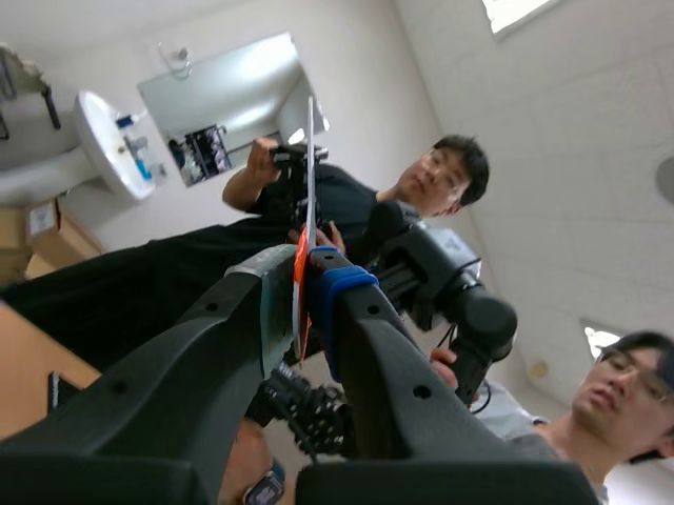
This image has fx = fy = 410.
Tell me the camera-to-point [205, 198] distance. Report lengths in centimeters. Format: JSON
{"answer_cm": 230}

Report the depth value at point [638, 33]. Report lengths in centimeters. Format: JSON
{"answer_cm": 117}

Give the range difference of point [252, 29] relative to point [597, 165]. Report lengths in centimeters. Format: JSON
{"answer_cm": 63}

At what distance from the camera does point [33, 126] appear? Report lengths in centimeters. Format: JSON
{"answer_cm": 201}

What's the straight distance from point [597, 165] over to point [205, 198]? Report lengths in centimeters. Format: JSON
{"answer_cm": 189}

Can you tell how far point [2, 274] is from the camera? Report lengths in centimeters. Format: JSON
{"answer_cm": 180}

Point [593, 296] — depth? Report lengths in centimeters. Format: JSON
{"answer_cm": 190}

